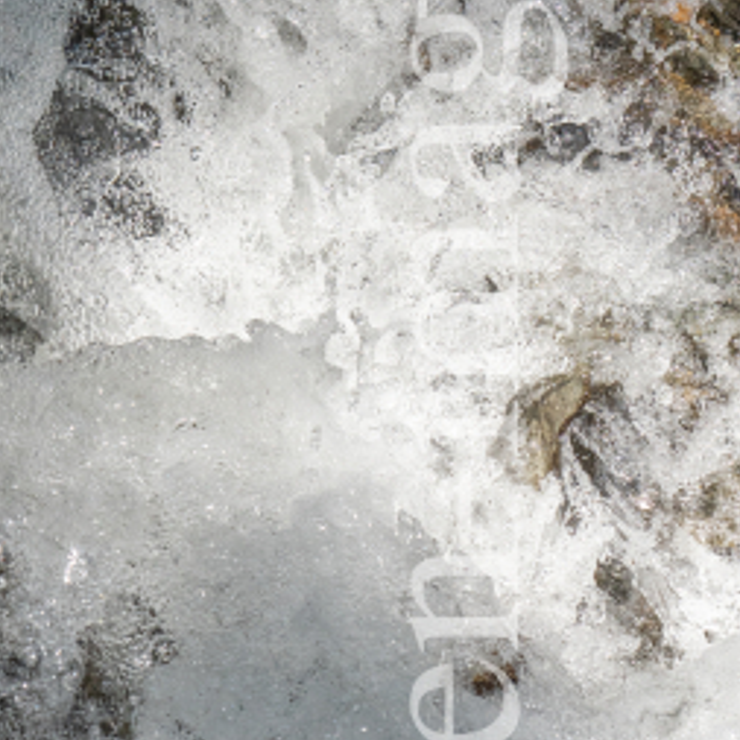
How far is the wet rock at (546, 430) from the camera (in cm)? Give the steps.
Edges: (577, 369), (527, 483)
Physical size ≈ 32.5 cm
Size in the image = sqrt((577 - 527)^2 + (483 - 369)^2) = 124 px
Focal length ≈ 1560 px
Distance from the camera = focal length * physical size / size in the image = 1560 * 32.5 / 124 = 408.9 cm
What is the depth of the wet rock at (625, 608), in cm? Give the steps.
Edges: (606, 558), (656, 658)
Physical size ≈ 27.9 cm
Size in the image = sqrt((656 - 606)^2 + (658 - 558)^2) = 112 px
Distance from the camera = focal length * physical size / size in the image = 1560 * 27.9 / 112 = 388.6 cm
